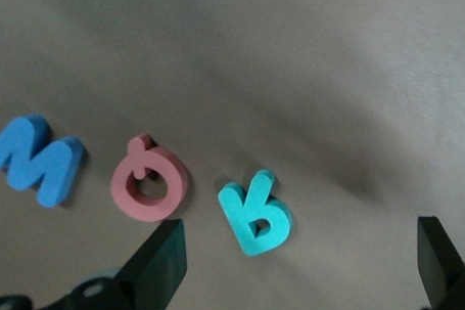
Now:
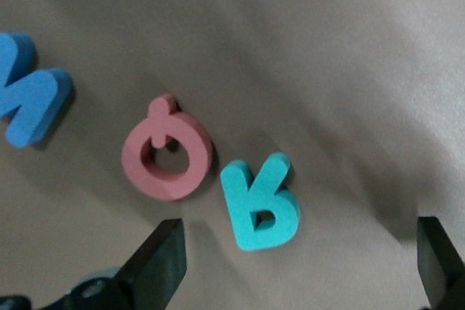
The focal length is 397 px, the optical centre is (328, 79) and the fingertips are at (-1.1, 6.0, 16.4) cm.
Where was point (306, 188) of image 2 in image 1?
[290, 193]
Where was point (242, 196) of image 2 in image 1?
[239, 211]
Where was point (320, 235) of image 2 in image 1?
[311, 231]
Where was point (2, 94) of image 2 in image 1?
[28, 166]
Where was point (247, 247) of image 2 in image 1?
[251, 252]
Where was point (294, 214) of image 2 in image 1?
[285, 217]
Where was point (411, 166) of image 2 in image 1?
[375, 158]
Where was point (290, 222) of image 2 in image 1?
[283, 225]
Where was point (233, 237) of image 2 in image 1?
[239, 247]
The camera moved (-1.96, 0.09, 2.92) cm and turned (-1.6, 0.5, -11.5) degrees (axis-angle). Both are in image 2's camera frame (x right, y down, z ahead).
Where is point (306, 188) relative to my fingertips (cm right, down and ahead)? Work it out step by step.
Same point in image 1: (290, 193)
Lens distortion: small
Without the rotation = (290, 193) rotated by (1.6, -0.5, 11.5) degrees = (266, 171)
Disparity in x = 266 - 306 = -40 px
Pixels from centre = 266 - 328 = -62 px
Depth = (focal length * move right - pixels from centre * move ahead) / disparity = (397 * (-1.96) - (-62) * 2.92) / (-40) = (-778.12 - (-181.04)) / (-40) = -597.08 / (-40) = 14.9 cm
Right of the camera = (x - centre x) * depth / focal length = (306 - 328) * 14.9 / 397 = -0.8 cm
Down from the camera = (y - centre y) * depth / focal length = (188 - 79) * 14.9 / 397 = 4.1 cm
From the fingertips = (right, down, depth) - fingertips = (-0.8, 4.1, 14.9) - (-1.1, 6.0, 16.4) = (0.3, -1.9, -1.5) cm
Is that point where the fingertips would close? no
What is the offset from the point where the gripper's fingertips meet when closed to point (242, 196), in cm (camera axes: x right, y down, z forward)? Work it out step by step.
Same point in image 1: (239, 211)
Lens distortion: small
Without the rotation = (239, 211) rotated by (1.6, -0.5, 11.5) degrees = (213, 179)
Disparity in x = 213 - 242 = -29 px
Pixels from centre = 213 - 328 = -115 px
Depth = (focal length * move right - pixels from centre * move ahead) / disparity = (397 * (-1.96) - (-115) * 2.92) / (-29) = (-778.12 - (-335.8)) / (-29) = -442.32 / (-29) = 15.3 cm
Right of the camera = (x - centre x) * depth / focal length = (242 - 328) * 15.3 / 397 = -3.3 cm
Down from the camera = (y - centre y) * depth / focal length = (196 - 79) * 15.3 / 397 = 4.5 cm
From the fingertips = (right, down, depth) - fingertips = (-3.3, 4.5, 15.3) - (-1.1, 6.0, 16.4) = (-2.2, -1.5, -1.1) cm
Is that point where the fingertips would close? maybe
